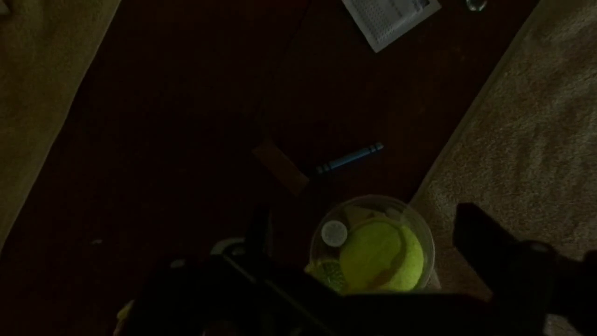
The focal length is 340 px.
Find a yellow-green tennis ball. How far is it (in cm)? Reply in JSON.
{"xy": [371, 246], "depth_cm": 24.5}
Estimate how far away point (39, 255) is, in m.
0.365
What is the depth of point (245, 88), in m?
0.349
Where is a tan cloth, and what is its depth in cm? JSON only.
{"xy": [52, 29], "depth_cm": 32.8}
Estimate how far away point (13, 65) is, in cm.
32.8
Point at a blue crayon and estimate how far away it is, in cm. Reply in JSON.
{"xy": [332, 164], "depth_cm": 35.6}
